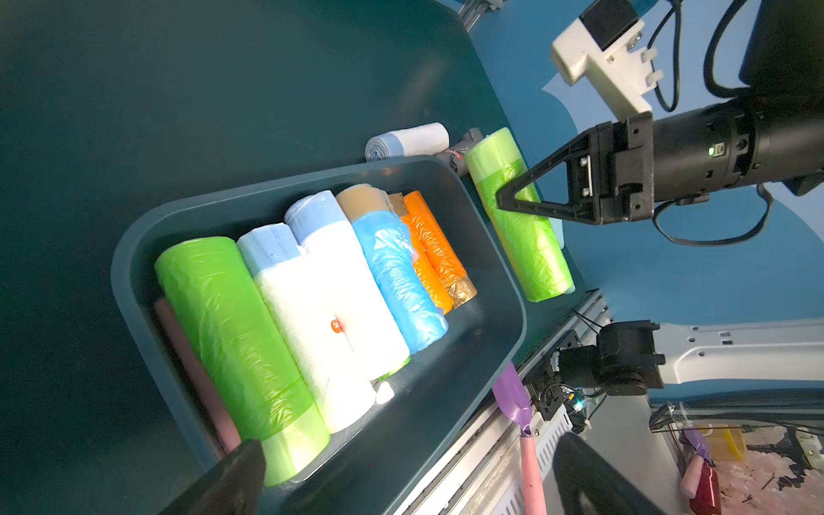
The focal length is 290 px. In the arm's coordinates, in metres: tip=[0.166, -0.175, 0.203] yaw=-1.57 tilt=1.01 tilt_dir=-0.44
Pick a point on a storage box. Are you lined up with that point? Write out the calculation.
Storage box: at (500, 286)
Where the gripper would land if lowered straight down: (305, 427)
Gap right in the image: about 0.246 m
Gap up in the image: about 0.152 m
Image right, in the arm's axes = (cos(yaw), sin(yaw)) = (cos(-1.57), sin(-1.57)) = (0.001, -1.000)
Image up, in the arm's axes = (-sin(yaw), cos(yaw)) = (1.000, 0.001)
Move = gap right * image right + gap up * image up = 0.246 * (0.001, -1.000) + 0.152 * (1.000, 0.001) = (0.152, -0.246) m
Target = tip + move = (0.166, -0.175) + (0.152, -0.246) = (0.318, -0.421) m
Distance to move = sqrt(0.152^2 + (-0.246)^2) = 0.289 m
Lined up (within 0.02 m)? 0.289 >= 0.02, so no
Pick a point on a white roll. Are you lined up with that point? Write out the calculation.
White roll: at (410, 139)
Where the gripper would land if lowered straight down: (305, 427)
Gap right in the image: about 0.106 m
Gap up in the image: about 0.319 m
Image right, in the arm's axes = (cos(yaw), sin(yaw)) = (cos(-1.57), sin(-1.57)) = (0.001, -1.000)
Image up, in the arm's axes = (-sin(yaw), cos(yaw)) = (1.000, 0.001)
Move = gap right * image right + gap up * image up = 0.106 * (0.001, -1.000) + 0.319 * (1.000, 0.001) = (0.319, -0.106) m
Target = tip + move = (0.166, -0.175) + (0.319, -0.106) = (0.485, -0.281) m
Distance to move = sqrt(0.319^2 + (-0.106)^2) = 0.336 m
Lined up (within 0.02 m)? 0.336 >= 0.02, so no
